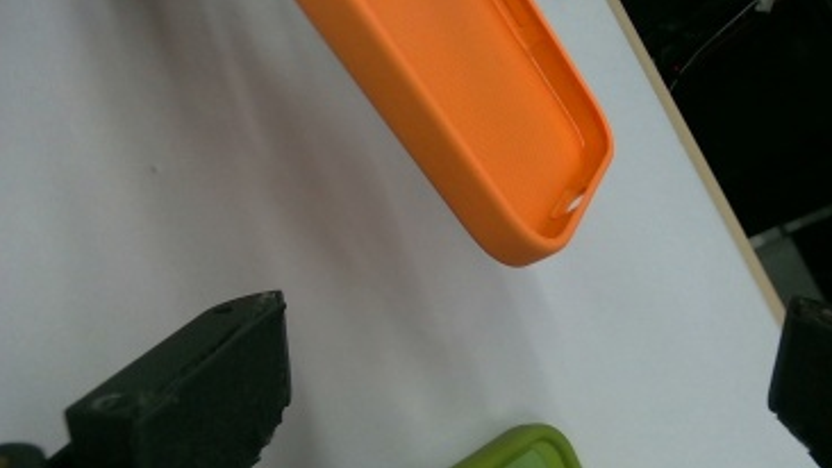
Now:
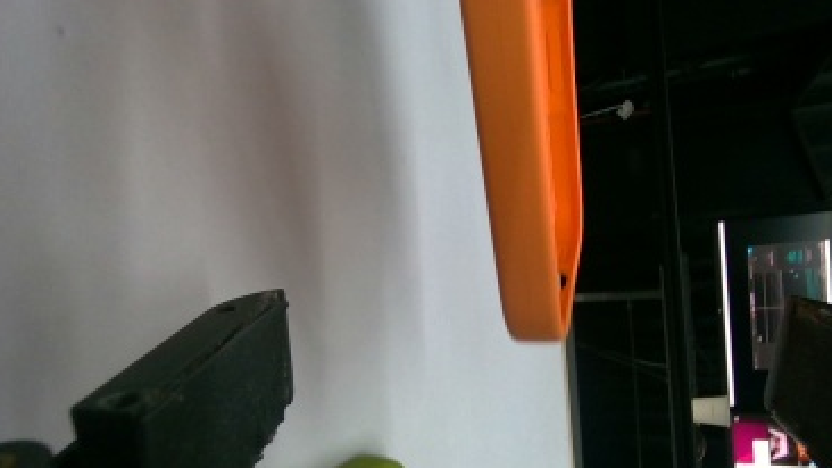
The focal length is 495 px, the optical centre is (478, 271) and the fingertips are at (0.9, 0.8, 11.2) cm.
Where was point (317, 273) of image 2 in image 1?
[412, 277]
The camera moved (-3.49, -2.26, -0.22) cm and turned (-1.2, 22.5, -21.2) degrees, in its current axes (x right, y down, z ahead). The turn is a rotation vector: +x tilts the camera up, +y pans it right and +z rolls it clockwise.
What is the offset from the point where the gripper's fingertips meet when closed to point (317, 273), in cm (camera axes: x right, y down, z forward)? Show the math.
Same point in image 1: (412, 277)
Lens distortion: small
Without the rotation = (412, 277) rotated by (1.2, -22.5, 21.2) degrees = (201, 200)
Disparity in x = 201 - 317 = -116 px
Pixels from centre = 201 - 478 = -277 px
Depth = (focal length * move right - pixels from centre * move ahead) / disparity = (495 * (-3.49) - (-277) * (-0.22)) / (-116) = (-1727.55 - 60.94) / (-116) = -1788.49 / (-116) = 15.4 cm
Right of the camera = (x - centre x) * depth / focal length = (317 - 478) * 15.4 / 495 = -5.0 cm
Down from the camera = (y - centre y) * depth / focal length = (273 - 271) * 15.4 / 495 = 0.1 cm
From the fingertips = (right, down, depth) - fingertips = (-5.0, 0.1, 15.4) - (0.9, 0.8, 11.2) = (-5.9, -0.7, 4.2) cm
Would the fingertips close on that exact spot? no
